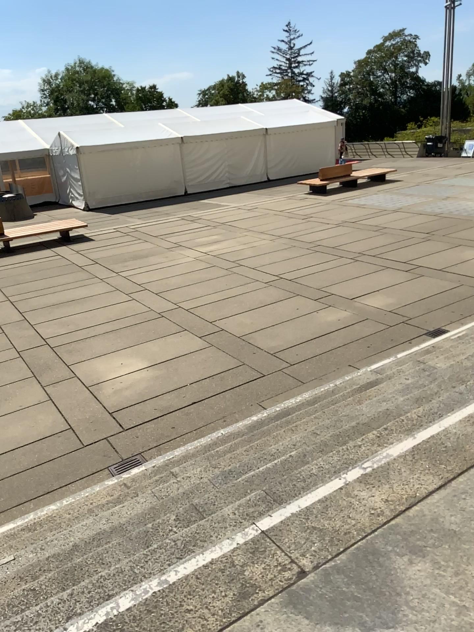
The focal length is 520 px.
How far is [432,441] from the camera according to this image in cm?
256

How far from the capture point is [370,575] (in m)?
1.84

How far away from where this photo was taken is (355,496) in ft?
7.34

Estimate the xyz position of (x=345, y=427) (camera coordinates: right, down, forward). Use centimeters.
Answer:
(71, 76, 337)

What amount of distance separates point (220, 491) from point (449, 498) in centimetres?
116

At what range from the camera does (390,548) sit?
194 cm

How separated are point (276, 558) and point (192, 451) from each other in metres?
2.32

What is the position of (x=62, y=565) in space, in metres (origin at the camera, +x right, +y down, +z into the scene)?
(-0.81, 1.20, 2.44)

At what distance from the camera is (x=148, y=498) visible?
312 cm

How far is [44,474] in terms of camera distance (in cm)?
447

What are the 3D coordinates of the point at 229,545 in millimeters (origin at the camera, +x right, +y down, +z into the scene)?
(-25, 915, 2021)

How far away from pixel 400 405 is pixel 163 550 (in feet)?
6.20

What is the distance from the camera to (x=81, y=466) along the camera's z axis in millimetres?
4582

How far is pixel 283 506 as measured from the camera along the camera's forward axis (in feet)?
7.45

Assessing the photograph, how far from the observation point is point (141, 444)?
16.0ft
